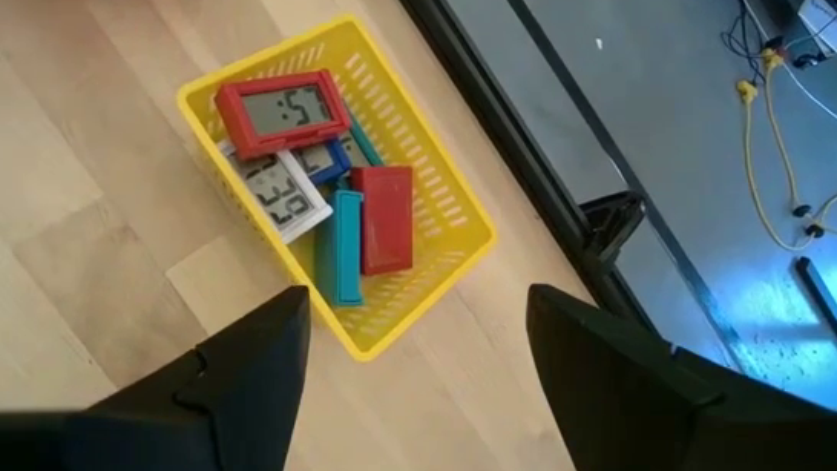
<question>Tell me how wide the red digital clock is. Report lengths in cm. Leave out the unit.</question>
<answer>3.6</answer>
<question>From end to end, how long is the blue block @ 338,232 (cm)? Leave out the unit.</question>
<answer>6.1</answer>
<question>What's the distance from my viewpoint to the blue block @ 338,232 (cm)? Leave out the unit.</question>
<answer>26.6</answer>
<question>Do you know how wide the yellow bin is (cm)? Leave out the unit.</question>
<answer>15.2</answer>
<question>How far is it from the yellow bin @ 338,48 over to the blue block @ 338,232 (cm)? Leave out the unit.</question>
<answer>10.5</answer>
